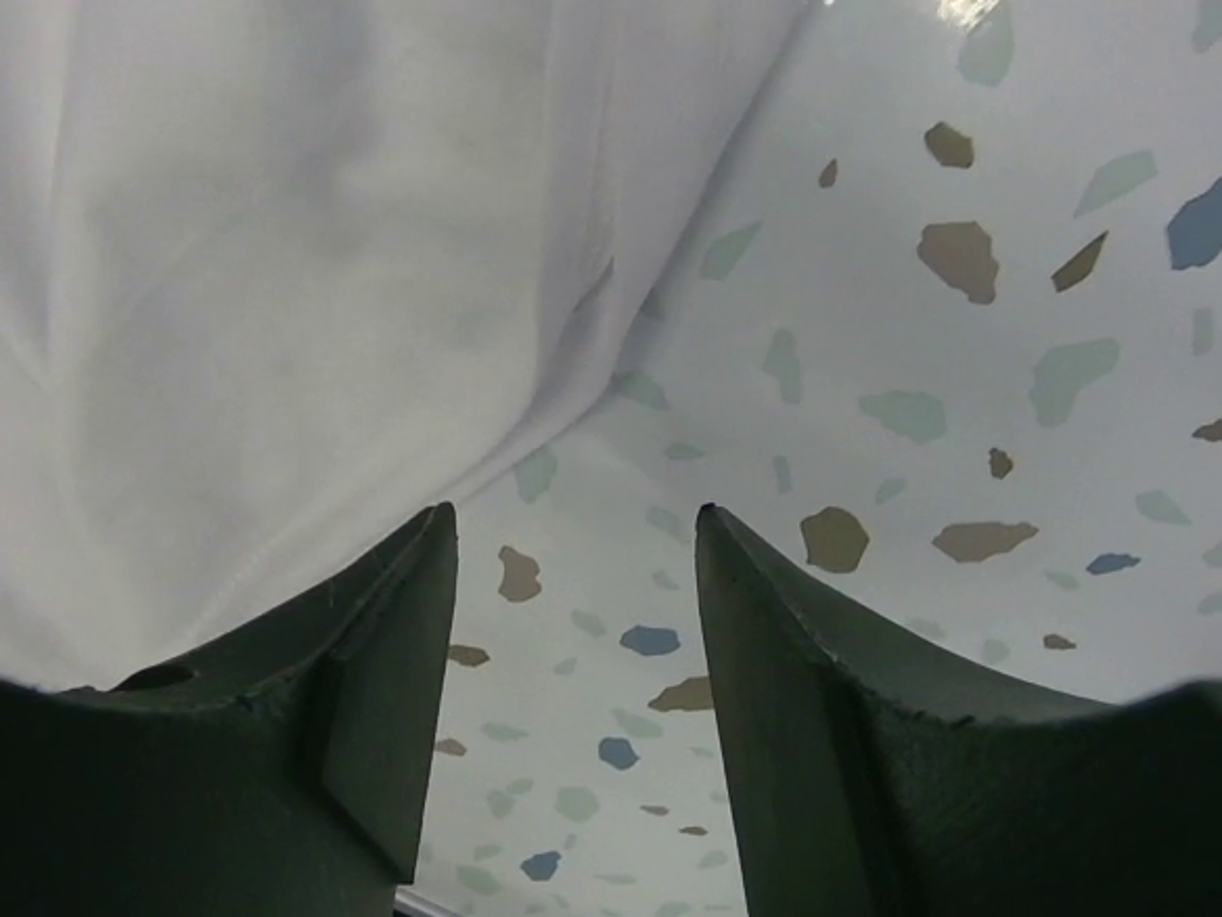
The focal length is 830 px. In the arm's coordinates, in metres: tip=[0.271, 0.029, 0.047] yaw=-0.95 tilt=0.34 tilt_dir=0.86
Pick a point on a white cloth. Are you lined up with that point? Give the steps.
White cloth: pixel (293, 210)
Spot straight below the gripper: (591, 410)
Offset right in the picture ≈ -0.060 m
Offset up in the picture ≈ 0.044 m
Picture right, in the arm's axes = (cos(yaw), sin(yaw)) = (cos(-0.95), sin(-0.95)) = (0.582, -0.813)
Picture up, in the arm's axes = (-sin(yaw), cos(yaw)) = (0.813, 0.582)
Move = offset right × picture right + offset up × picture up = -0.060 × (0.582, -0.813) + 0.044 × (0.813, 0.582) = (0.001, 0.074) m
Target = tip + move = (0.271, 0.029) + (0.001, 0.074) = (0.272, 0.103) m
Length of the move = √(0.001² + 0.074²) = 0.074 m
Lined up (within 0.02 m)? 0.074 ≥ 0.02, so no
